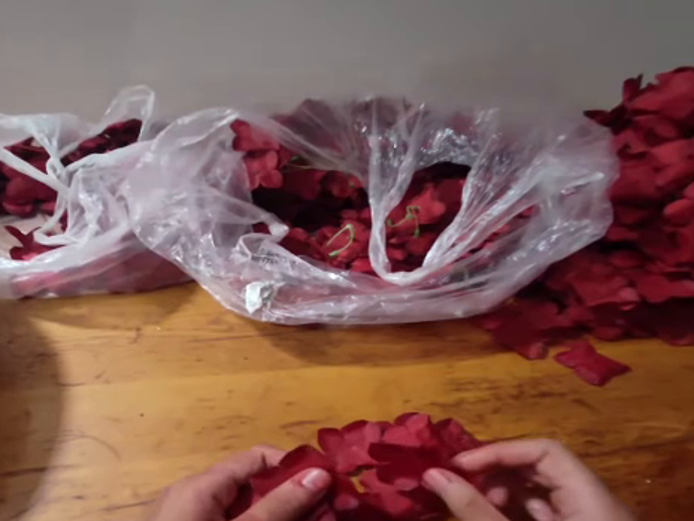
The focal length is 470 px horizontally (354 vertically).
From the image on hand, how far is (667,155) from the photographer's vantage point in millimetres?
404

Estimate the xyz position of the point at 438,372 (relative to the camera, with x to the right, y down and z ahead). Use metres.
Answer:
(0.062, 0.101, 0.326)

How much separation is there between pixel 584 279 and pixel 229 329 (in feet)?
0.839

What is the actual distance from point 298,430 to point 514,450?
0.115 metres

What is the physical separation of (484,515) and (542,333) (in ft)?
0.684

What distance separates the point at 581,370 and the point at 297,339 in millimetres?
191

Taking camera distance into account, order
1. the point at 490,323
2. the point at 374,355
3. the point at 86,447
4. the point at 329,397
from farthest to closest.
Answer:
1. the point at 490,323
2. the point at 374,355
3. the point at 329,397
4. the point at 86,447

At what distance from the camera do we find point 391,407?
0.947 feet

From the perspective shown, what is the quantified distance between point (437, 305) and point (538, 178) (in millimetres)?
119

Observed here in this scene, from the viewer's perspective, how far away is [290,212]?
43.3 cm

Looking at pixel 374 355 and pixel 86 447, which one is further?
pixel 374 355

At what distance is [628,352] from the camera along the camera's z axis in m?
0.370

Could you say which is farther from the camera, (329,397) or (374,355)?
(374,355)

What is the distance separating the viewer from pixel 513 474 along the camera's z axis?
8.44 inches

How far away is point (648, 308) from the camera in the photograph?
38.9 centimetres

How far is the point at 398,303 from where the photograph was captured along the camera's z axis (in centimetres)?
30.6

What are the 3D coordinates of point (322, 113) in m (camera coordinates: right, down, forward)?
(-0.024, -0.142, 0.412)

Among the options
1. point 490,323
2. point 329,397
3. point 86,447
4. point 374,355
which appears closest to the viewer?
point 86,447

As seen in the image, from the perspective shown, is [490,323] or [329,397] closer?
[329,397]

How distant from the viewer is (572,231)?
13.90 inches

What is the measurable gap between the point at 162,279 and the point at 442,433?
24.5 centimetres

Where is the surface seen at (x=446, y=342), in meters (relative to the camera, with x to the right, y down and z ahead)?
(0.070, 0.080, 0.354)

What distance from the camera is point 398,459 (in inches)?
8.44
